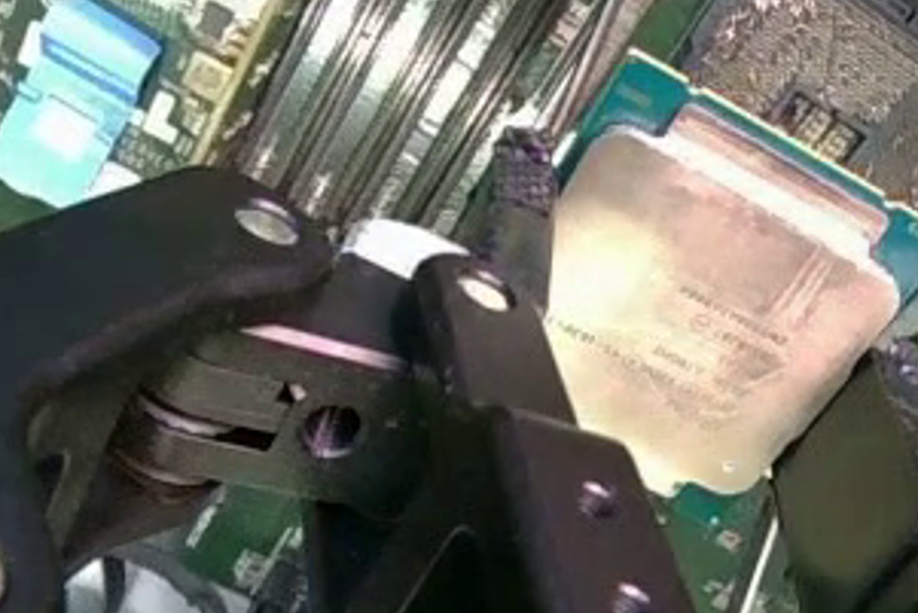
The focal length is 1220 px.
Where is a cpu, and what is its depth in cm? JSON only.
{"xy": [760, 257], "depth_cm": 14.1}
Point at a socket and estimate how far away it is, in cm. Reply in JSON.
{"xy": [876, 53], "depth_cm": 18.3}
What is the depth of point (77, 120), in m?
0.192
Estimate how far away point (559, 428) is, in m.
0.092
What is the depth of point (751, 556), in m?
0.244
